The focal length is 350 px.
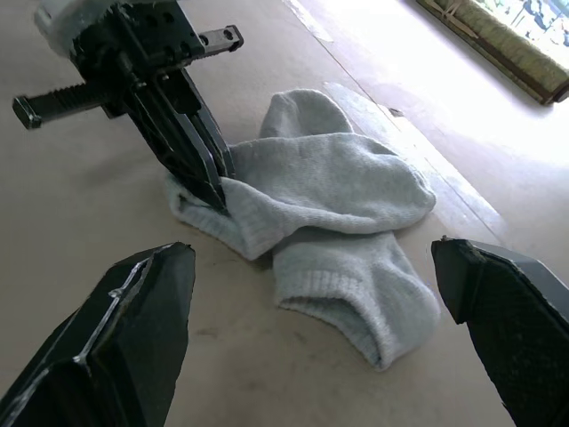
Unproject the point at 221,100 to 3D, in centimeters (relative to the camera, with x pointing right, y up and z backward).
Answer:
(-4.3, 7.7, -23.8)

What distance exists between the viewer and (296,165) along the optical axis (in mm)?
205

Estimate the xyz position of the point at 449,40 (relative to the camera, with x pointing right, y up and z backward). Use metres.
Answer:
(0.216, 0.228, -0.455)

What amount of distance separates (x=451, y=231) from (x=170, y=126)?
0.607ft

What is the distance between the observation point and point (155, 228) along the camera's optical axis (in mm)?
163

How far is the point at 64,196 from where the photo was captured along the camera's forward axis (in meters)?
0.163

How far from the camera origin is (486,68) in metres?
0.435

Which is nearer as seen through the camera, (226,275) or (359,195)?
(226,275)

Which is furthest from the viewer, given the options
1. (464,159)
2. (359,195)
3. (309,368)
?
(464,159)

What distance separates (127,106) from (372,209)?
5.42 inches

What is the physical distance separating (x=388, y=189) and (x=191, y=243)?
122mm

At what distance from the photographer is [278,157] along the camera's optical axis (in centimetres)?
20.4

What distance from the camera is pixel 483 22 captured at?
1.474 ft

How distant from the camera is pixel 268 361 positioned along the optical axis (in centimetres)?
13.8

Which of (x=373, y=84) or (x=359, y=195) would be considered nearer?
(x=359, y=195)

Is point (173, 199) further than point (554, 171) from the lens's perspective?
No

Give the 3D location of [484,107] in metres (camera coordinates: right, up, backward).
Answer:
(0.210, 0.112, -0.366)

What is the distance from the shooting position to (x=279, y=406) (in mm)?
129

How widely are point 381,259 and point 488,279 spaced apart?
9.8 centimetres

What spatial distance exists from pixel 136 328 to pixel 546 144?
0.427 meters

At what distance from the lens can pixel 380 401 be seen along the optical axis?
5.49 inches

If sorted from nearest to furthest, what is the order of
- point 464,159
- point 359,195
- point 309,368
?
point 309,368 → point 359,195 → point 464,159

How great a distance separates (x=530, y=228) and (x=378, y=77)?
0.185m
